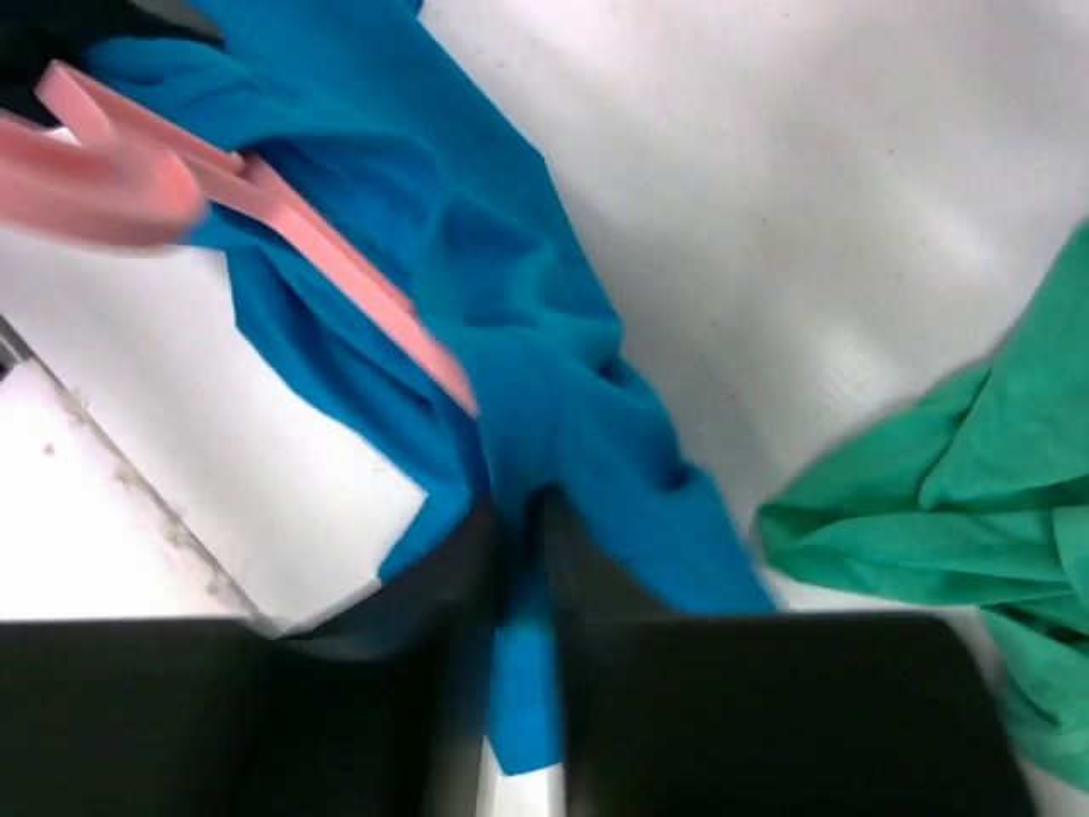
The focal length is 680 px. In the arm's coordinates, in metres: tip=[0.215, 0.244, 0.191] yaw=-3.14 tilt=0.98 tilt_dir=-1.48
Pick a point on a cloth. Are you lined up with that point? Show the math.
Cloth: at (955, 502)
Spot straight below the gripper: (524, 500)
Offset right in the image ≈ 0.158 m
Offset up in the image ≈ -0.007 m
Image right, in the arm's axes = (cos(yaw), sin(yaw)) = (cos(-3.14), sin(-3.14)) = (-1.000, -0.002)
Image up, in the arm's axes = (-sin(yaw), cos(yaw)) = (0.002, -1.000)
Move = offset right · image right + offset up · image up = 0.158 · (-1.000, -0.002) + (-0.007) · (0.002, -1.000) = (-0.158, 0.007) m
Goal = tip + move = (0.215, 0.244) + (-0.158, 0.007) = (0.057, 0.251) m
Length of the move = √((-0.158)² + 0.007²) = 0.158 m
Lined up (within 0.02 m)? 0.158 ≥ 0.02, so no
